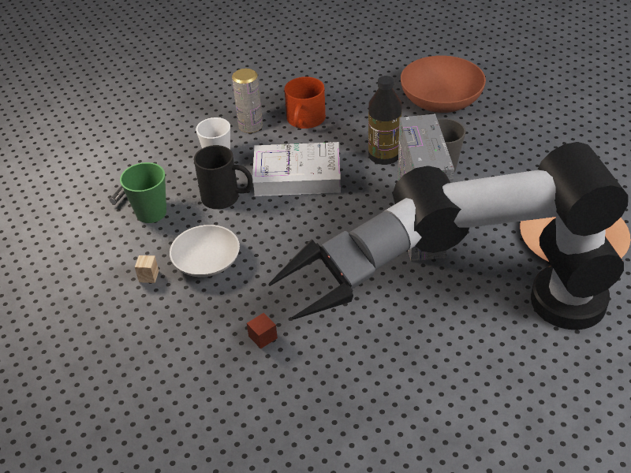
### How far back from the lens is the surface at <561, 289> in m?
1.35 metres.

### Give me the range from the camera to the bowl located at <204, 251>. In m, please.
1.53 metres.

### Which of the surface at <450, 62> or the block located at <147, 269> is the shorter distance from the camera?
The block located at <147, 269>.

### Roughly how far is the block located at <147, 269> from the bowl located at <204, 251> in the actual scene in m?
0.12 metres.

